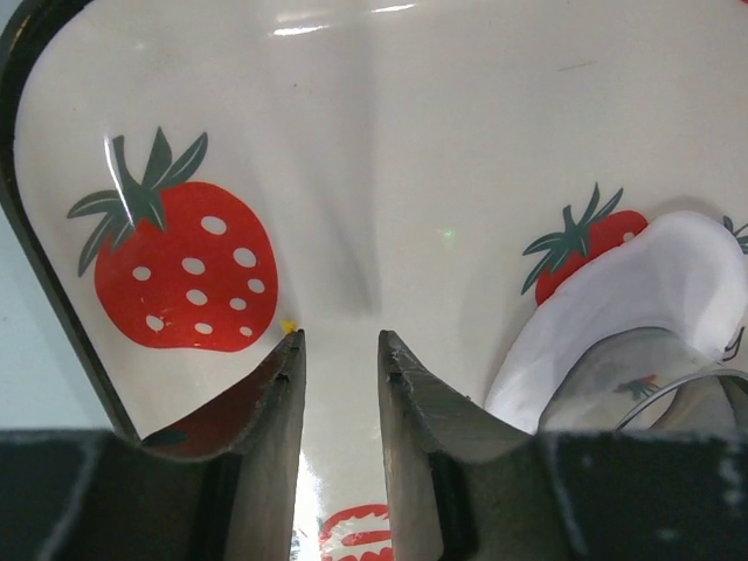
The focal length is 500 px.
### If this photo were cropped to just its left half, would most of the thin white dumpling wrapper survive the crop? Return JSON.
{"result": "no"}

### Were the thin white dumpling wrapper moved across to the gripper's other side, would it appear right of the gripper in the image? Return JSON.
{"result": "no"}

